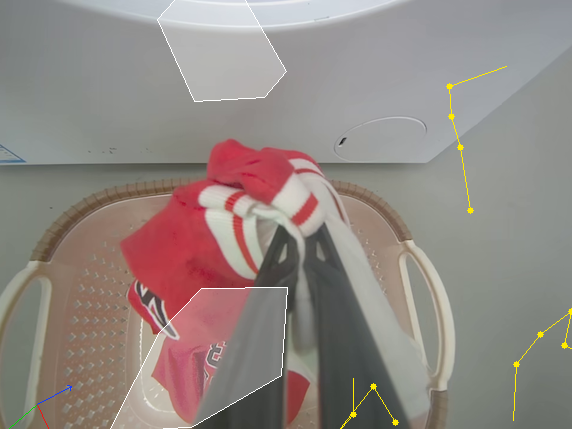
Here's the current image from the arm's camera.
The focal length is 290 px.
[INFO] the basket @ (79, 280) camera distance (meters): 0.258
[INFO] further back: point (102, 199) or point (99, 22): point (102, 199)
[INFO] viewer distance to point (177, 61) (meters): 0.229
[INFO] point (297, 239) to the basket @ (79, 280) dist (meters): 0.249
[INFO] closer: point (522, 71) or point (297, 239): point (297, 239)
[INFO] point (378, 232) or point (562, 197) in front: point (378, 232)
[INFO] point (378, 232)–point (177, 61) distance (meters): 0.227
